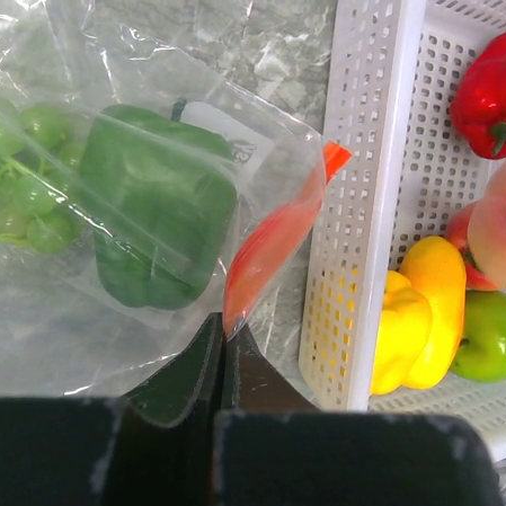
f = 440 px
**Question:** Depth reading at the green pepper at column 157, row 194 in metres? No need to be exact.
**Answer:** ~0.22 m

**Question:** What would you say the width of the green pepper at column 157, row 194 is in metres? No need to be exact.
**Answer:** ~0.08 m

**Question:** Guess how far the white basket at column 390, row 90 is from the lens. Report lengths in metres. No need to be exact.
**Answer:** ~0.20 m

